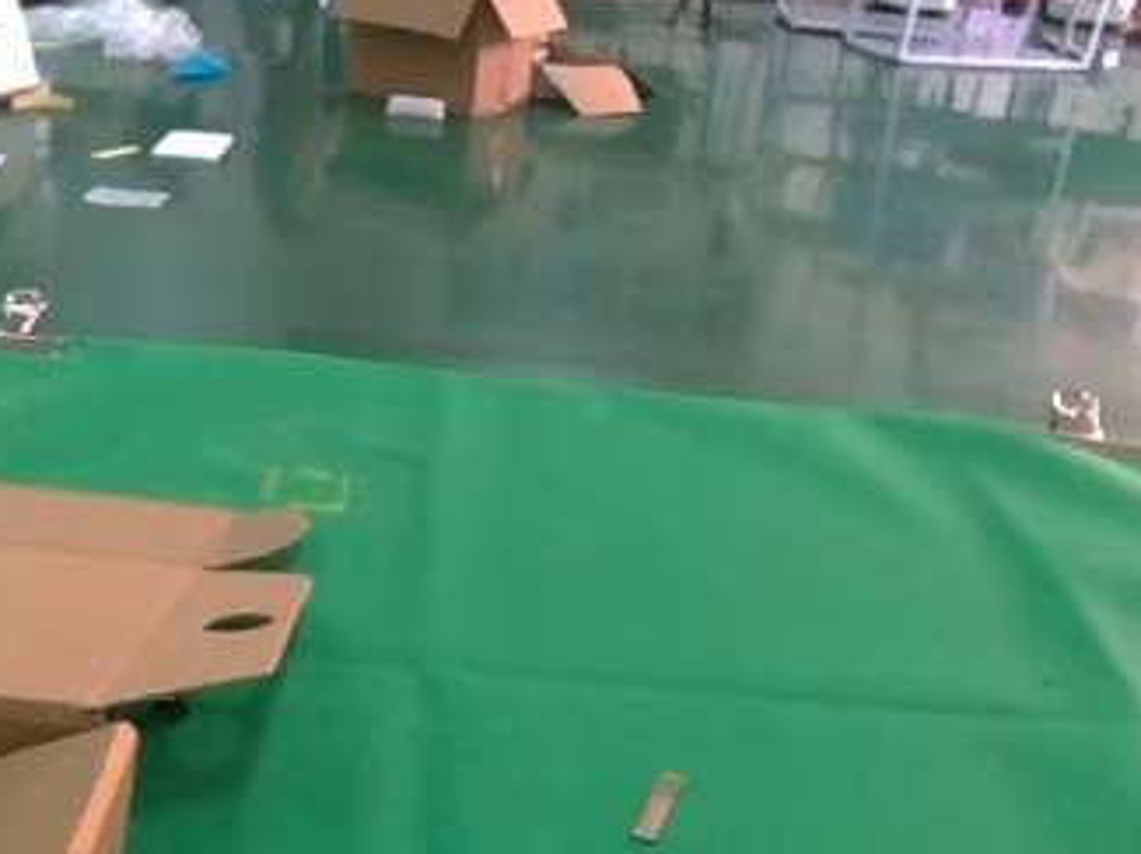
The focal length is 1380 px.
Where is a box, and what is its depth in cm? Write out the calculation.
Pixel: (428, 36)
Opposite edges: (349, 34), (534, 52)
Span in pixels = sqrt((534 - 349)**2 + (52 - 34)**2) = 186 px
Actual span ~ 56.1 cm
Depth = focal length * actual span / span in pixels = 1380 * 56.1 / 186 = 416.2 cm
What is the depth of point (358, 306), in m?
2.824
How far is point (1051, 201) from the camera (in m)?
3.678
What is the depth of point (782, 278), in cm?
309.7
